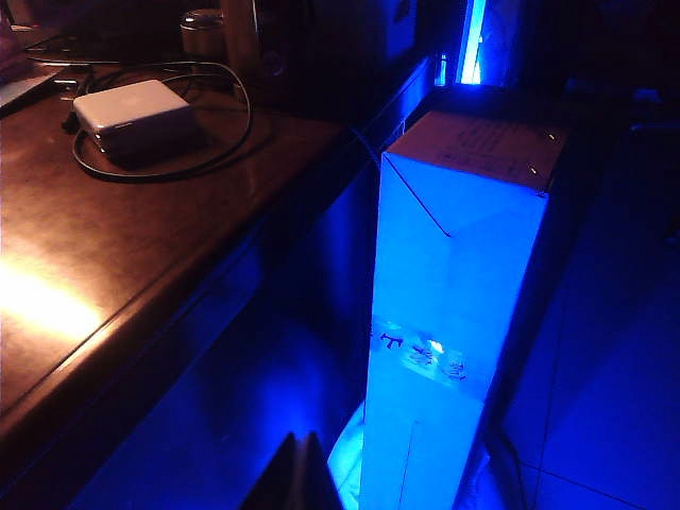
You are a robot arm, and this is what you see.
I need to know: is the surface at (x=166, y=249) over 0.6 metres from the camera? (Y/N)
N

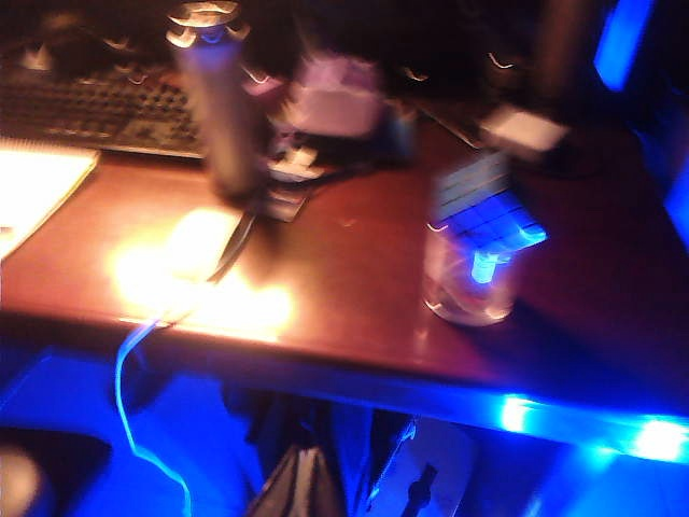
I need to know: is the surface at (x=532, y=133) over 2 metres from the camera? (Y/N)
N

